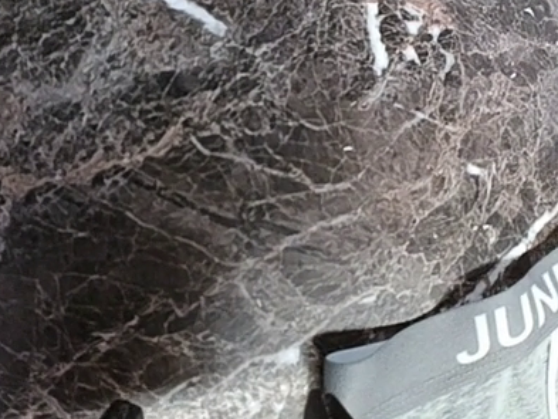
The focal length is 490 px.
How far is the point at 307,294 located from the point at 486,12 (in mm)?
131

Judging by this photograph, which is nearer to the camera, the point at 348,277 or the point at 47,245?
the point at 47,245

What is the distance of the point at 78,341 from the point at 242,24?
106mm

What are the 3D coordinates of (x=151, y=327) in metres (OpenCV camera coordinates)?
(-0.036, 0.034, 0.134)

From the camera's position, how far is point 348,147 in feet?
0.504

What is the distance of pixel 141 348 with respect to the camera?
134 mm

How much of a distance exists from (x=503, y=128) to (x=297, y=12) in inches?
3.68

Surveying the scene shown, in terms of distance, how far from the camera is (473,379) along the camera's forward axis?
0.539 feet

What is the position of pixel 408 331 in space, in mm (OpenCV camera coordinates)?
(44, 41, 157)

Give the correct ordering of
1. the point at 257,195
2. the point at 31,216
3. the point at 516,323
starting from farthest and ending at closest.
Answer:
1. the point at 516,323
2. the point at 257,195
3. the point at 31,216

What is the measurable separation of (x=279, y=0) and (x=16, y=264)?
0.370 ft

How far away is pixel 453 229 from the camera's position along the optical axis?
16.9 centimetres

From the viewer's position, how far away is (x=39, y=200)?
12.3 cm

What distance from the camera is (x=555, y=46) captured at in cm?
19.0

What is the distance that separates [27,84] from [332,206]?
9.8 centimetres

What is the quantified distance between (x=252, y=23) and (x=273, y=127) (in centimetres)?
3.3

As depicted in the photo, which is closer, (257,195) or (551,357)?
(257,195)

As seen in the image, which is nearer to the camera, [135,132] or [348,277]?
[135,132]

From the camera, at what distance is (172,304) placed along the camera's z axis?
13.6cm

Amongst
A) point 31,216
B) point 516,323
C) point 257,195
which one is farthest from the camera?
point 516,323

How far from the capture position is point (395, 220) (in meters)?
0.160

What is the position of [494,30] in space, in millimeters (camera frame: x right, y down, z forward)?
(90, -70, 176)

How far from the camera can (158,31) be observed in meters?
0.132
